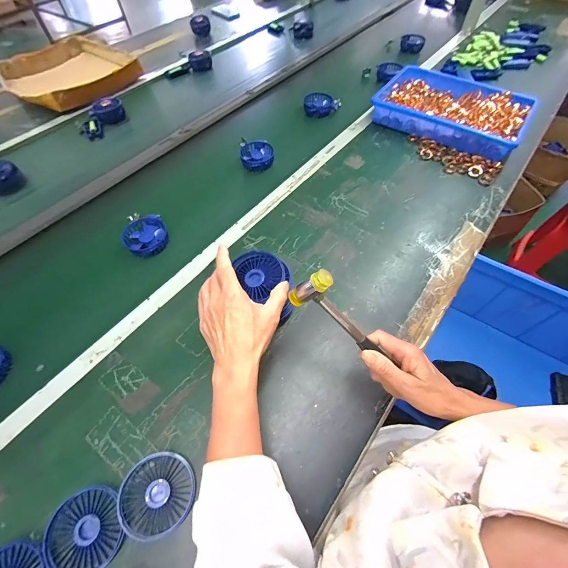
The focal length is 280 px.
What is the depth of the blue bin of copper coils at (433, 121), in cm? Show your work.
Edge pixels: (372, 98), (519, 142)
Real size ~ 42.0 cm
Size in pixels = sqrt((519 - 372)**2 + (142 - 98)**2) = 153 px
Depth = focal length * real size / size in pixels = 280 * 42.0 / 153 = 76.9 cm
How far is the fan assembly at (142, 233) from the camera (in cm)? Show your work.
Edge pixels: (121, 236), (168, 236)
Real size ~ 10.1 cm
Size in pixels = 168 - 121 = 47 px
Depth = focal length * real size / size in pixels = 280 * 10.1 / 47 = 60.2 cm
